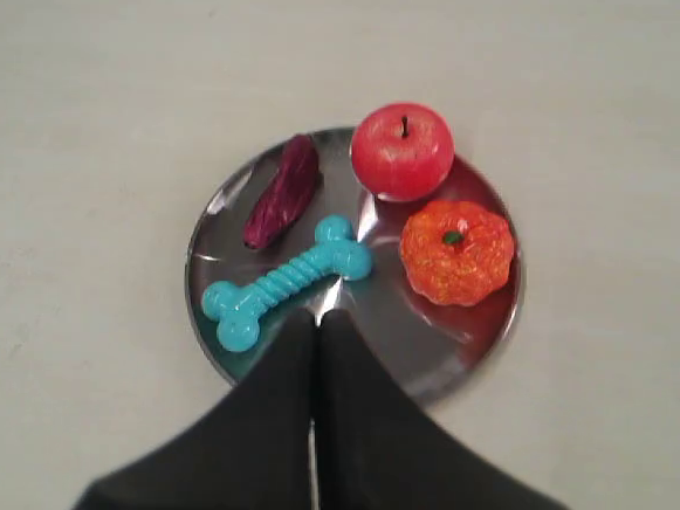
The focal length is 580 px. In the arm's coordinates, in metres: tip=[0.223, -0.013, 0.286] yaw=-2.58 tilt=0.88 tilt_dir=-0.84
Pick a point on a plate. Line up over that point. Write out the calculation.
Plate: at (428, 345)
Going straight down, the gripper lands at: (389, 480)
Error right in the picture ≈ 0.034 m
Error up in the picture ≈ 0.087 m
Picture right, in the arm's axes = (cos(yaw), sin(yaw)) = (cos(-2.58), sin(-2.58)) = (-0.846, -0.533)
Picture up, in the arm's axes = (-sin(yaw), cos(yaw)) = (0.533, -0.846)
Move = error right · picture right + error up · picture up = 0.034 · (-0.846, -0.533) + 0.087 · (0.533, -0.846) = (0.018, -0.092) m
Goal = tip + move = (0.223, -0.013) + (0.018, -0.092) = (0.241, -0.105) m
Distance to move = √(0.018² + (-0.092)²) = 0.094 m
Lined up already (within 0.02 m)? 0.094 ≥ 0.02, so no
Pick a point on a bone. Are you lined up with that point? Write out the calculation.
Bone: at (228, 304)
Going straight down, the gripper lands at: (389, 480)
Error right in the picture ≈ -0.111 m
Error up in the picture ≈ 0.117 m
Picture right, in the arm's axes = (cos(yaw), sin(yaw)) = (cos(-2.58), sin(-2.58)) = (-0.846, -0.533)
Picture up, in the arm's axes = (-sin(yaw), cos(yaw)) = (0.533, -0.846)
Move = error right · picture right + error up · picture up = -0.111 · (-0.846, -0.533) + 0.117 · (0.533, -0.846) = (0.156, -0.040) m
Goal = tip + move = (0.223, -0.013) + (0.156, -0.040) = (0.379, -0.053) m
Distance to move = √(0.156² + (-0.040)²) = 0.161 m
Lined up (within 0.02 m)? 0.161 ≥ 0.02, so no
